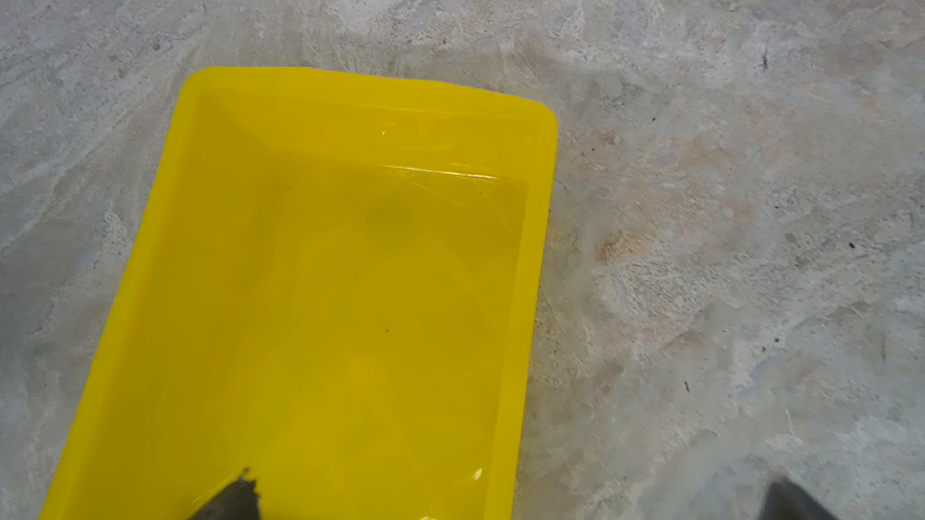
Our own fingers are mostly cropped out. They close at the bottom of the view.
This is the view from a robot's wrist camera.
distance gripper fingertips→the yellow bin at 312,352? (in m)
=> 0.219 meters
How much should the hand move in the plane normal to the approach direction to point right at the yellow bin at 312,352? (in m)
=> 0.106 meters to the left, 0.105 meters down
